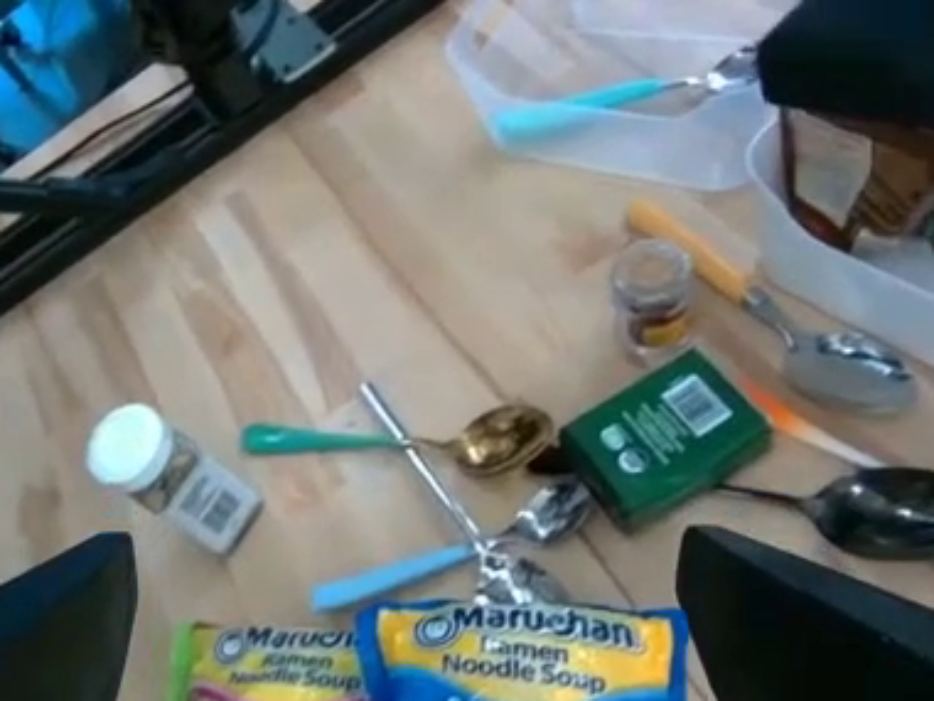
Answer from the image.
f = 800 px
The gripper's remaining advance to be level with the small spice jar @ (148, 458) is 272 millimeters.
For the fingers to line up with the small spice jar @ (148, 458), the hand should shift 111 millimeters to the left.
The sideways correction needed to align the end effector with the green box @ (667, 439) is 139 millimeters to the right.
Only counting the approach direction, the green box @ (667, 439) is forward of the fingertip plane by 259 millimeters.
